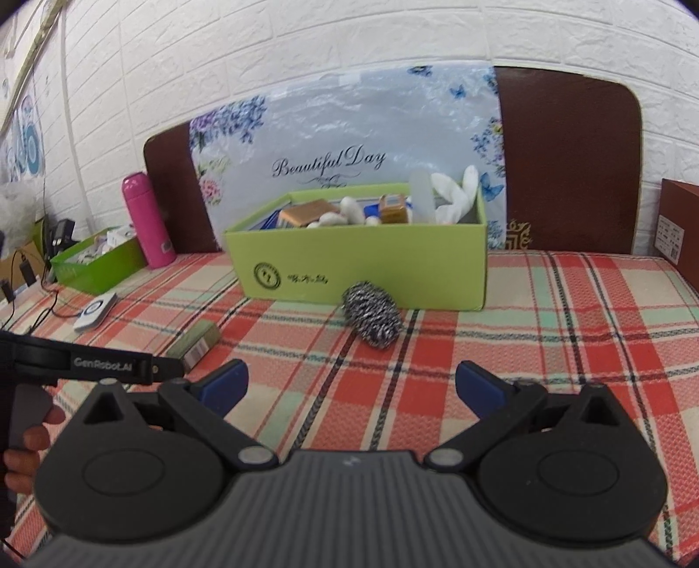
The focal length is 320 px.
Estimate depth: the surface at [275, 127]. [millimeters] 427 millimeters
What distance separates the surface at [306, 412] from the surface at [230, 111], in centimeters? 45.1 centimeters
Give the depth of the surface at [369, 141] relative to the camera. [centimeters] 39.9 centimeters
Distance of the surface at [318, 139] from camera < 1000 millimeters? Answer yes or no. Yes
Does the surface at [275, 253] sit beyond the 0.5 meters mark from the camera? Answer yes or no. No
